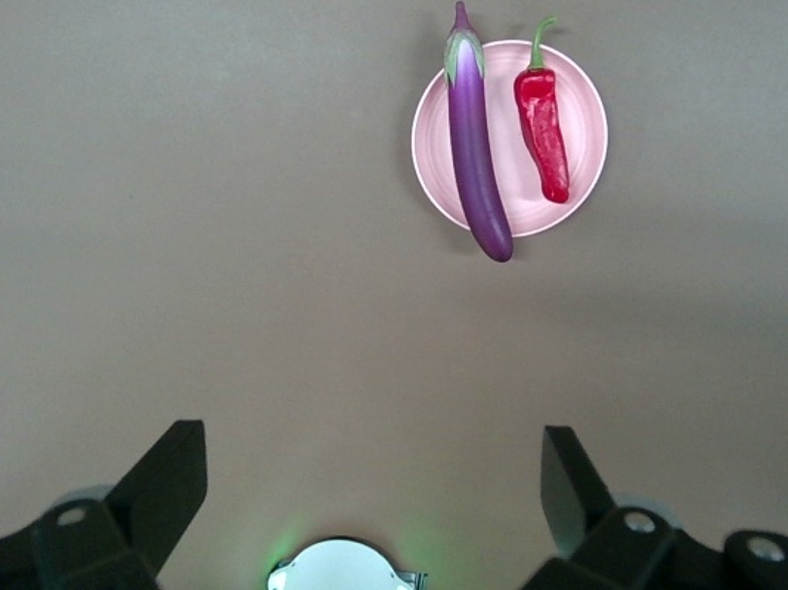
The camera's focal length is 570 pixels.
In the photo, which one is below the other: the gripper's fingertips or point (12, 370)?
the gripper's fingertips
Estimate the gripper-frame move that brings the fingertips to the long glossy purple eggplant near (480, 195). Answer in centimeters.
8 right; 7 up; 40 forward
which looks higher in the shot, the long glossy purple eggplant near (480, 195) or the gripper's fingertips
the long glossy purple eggplant near (480, 195)
